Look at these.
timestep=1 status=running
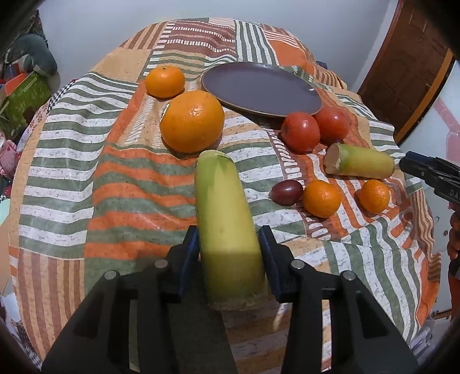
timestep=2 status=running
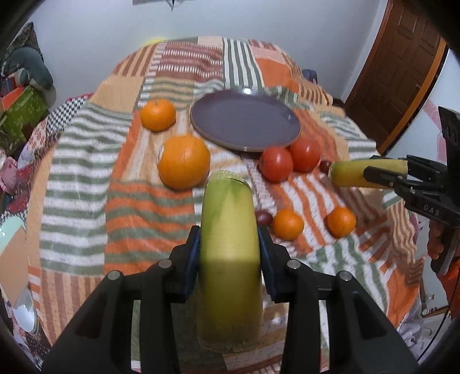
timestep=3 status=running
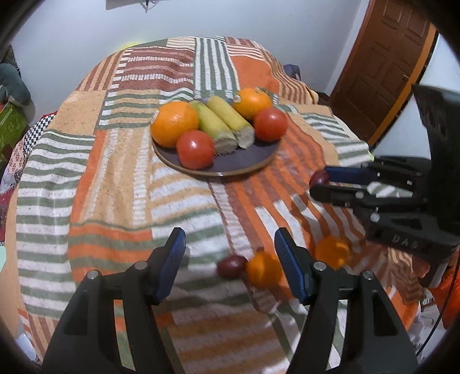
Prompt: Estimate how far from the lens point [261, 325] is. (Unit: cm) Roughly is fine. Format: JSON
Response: {"answer_cm": 11}

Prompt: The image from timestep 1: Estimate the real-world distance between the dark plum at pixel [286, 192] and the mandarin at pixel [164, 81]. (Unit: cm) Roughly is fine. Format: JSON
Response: {"answer_cm": 23}

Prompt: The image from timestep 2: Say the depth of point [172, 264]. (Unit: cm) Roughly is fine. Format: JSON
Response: {"answer_cm": 7}

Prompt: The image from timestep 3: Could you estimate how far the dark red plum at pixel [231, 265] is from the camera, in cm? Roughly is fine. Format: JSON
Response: {"answer_cm": 14}

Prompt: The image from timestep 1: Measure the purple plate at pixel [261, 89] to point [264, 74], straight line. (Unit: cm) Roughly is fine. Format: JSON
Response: {"answer_cm": 7}

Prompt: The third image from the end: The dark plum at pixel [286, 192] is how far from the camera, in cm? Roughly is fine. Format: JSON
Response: {"answer_cm": 14}

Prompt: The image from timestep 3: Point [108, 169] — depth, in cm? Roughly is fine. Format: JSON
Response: {"answer_cm": 20}

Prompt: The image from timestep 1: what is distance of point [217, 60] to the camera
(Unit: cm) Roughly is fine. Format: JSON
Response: {"answer_cm": 31}

